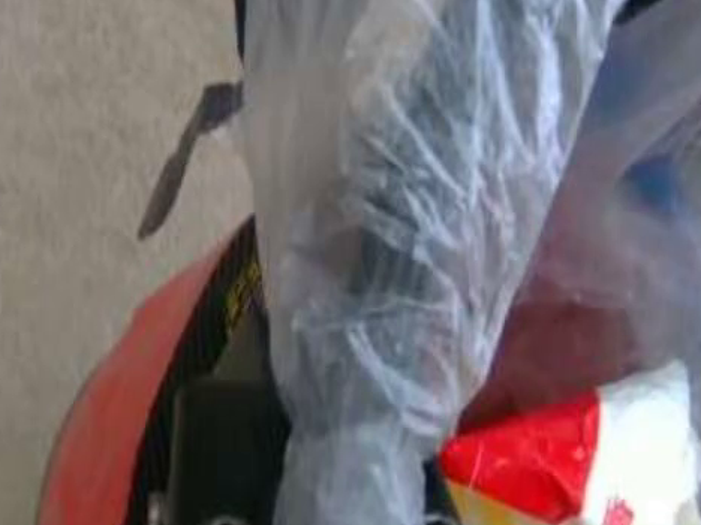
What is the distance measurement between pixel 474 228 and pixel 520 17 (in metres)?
0.02

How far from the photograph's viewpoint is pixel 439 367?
97 mm

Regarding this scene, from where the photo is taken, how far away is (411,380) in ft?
0.31

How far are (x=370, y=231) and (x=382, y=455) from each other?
0.02 meters

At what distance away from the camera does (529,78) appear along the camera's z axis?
10.0cm

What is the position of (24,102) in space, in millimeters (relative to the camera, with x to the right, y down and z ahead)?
(-248, -94, 536)

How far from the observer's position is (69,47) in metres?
0.59

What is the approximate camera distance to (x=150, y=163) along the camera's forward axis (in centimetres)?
59.3

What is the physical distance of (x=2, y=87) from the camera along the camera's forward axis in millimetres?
528

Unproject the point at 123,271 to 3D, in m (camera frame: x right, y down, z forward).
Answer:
(-0.171, 0.004, 0.537)

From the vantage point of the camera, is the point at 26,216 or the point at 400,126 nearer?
the point at 400,126

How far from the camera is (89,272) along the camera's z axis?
1.695 ft

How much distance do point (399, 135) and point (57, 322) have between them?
0.45 metres

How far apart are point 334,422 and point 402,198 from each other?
2.3 centimetres

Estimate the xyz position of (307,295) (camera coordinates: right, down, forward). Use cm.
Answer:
(-0.6, 0.3, 9.6)

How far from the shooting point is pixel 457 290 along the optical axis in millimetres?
97

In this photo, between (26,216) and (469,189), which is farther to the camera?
(26,216)

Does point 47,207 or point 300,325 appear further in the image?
point 47,207

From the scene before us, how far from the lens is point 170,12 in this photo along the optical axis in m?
0.68
